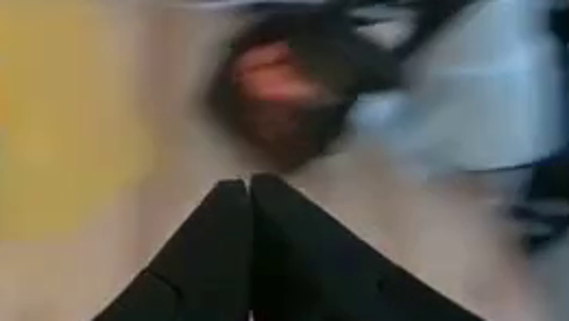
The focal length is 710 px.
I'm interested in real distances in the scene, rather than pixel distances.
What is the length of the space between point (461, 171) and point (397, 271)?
2.184 ft

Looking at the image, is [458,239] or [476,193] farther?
[476,193]

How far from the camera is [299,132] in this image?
0.51 meters

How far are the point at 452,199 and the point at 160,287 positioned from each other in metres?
0.62

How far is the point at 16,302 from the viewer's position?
0.32 metres

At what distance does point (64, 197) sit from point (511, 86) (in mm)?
385

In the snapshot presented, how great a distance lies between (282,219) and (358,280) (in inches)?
0.72

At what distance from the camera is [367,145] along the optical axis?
0.64 meters

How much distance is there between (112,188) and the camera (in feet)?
1.32

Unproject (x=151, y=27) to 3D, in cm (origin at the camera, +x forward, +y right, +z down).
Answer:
(54.0, -10.4, -10.4)

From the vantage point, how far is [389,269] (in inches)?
3.03

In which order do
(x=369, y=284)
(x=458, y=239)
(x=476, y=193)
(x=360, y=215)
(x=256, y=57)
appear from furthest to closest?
(x=476, y=193) > (x=458, y=239) > (x=360, y=215) > (x=256, y=57) > (x=369, y=284)

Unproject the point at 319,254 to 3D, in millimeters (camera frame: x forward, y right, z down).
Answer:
(79, 3, 10)

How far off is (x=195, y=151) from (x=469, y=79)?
25.4 centimetres

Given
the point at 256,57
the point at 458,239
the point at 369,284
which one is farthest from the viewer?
the point at 458,239

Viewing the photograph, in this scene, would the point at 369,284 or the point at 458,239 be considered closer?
the point at 369,284

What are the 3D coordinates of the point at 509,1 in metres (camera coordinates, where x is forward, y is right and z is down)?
(0.585, 0.178, -0.129)

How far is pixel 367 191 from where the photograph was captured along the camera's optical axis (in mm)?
585

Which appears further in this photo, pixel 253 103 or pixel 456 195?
pixel 456 195

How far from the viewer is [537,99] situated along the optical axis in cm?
61.2

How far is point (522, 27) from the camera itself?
592 millimetres

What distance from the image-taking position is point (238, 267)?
0.245 feet
